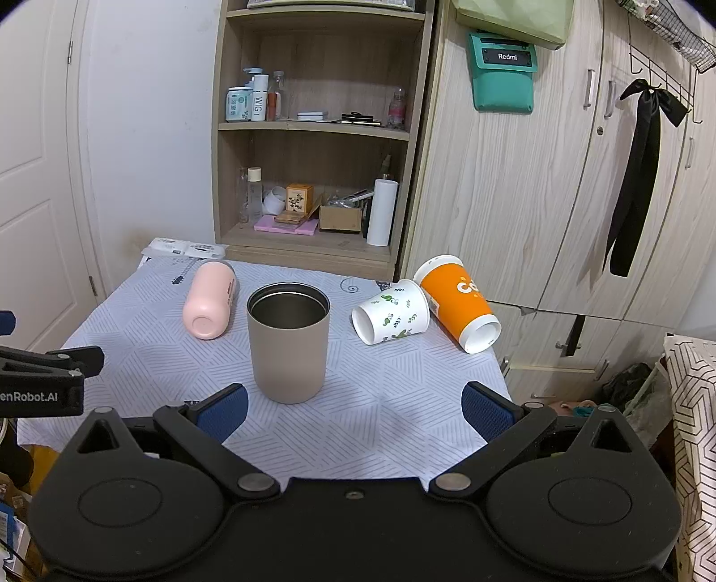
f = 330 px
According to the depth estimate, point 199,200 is 112 centimetres from the camera.
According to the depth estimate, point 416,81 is 59 centimetres from the camera.
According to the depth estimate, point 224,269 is 42 centimetres from the camera.
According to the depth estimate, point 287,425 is 30 centimetres from the camera.
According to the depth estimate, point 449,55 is 50 centimetres from the camera.
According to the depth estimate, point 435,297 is 45 centimetres from the camera.
